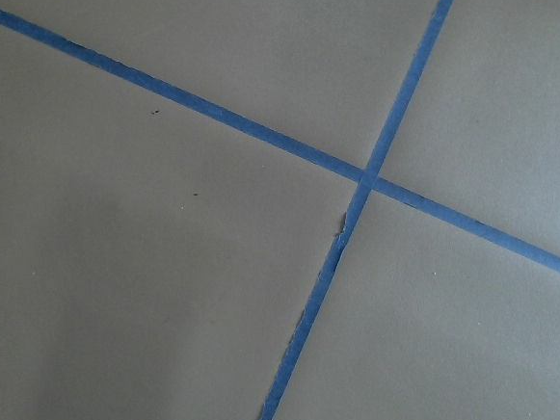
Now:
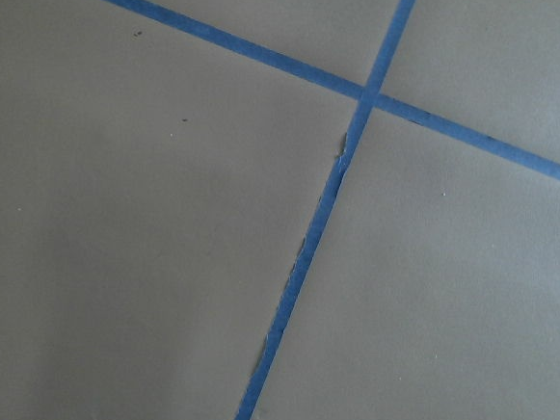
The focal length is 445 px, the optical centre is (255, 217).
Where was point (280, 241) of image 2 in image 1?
[279, 312]
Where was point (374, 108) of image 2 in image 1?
[372, 190]
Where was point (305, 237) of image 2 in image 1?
[303, 309]
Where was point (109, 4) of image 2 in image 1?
[129, 83]
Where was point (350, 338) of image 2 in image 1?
[343, 407]
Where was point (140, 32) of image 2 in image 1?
[157, 111]
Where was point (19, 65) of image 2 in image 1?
[40, 136]
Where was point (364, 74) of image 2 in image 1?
[364, 159]
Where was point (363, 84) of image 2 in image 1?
[363, 167]
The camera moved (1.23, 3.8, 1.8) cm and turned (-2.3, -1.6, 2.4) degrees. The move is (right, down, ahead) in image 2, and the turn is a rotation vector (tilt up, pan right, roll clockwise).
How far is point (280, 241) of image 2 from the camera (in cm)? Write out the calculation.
In image 1: (279, 312)
Lens distortion: small
Without the rotation = (279, 312) rotated by (2.3, 1.6, -2.4) degrees = (295, 292)
Disparity in y = 292 - 241 = 51 px
Pixels from centre = 292 - 217 = 75 px
Depth = (focal length * move down - pixels from centre * move ahead) / disparity = (445 * 3.8 - 75 * 1.8) / 51 = (1691 - 135) / 51 = 1556 / 51 = 30.5 cm
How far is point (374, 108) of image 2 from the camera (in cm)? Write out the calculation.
In image 1: (372, 190)
Lens distortion: small
Without the rotation = (372, 190) rotated by (2.3, 1.6, -2.4) degrees = (384, 167)
Disparity in y = 167 - 108 = 59 px
Pixels from centre = 167 - 217 = -50 px
Depth = (focal length * move down - pixels from centre * move ahead) / disparity = (445 * 3.8 - (-50) * 1.8) / 59 = (1691 - (-90)) / 59 = 1781 / 59 = 30.2 cm
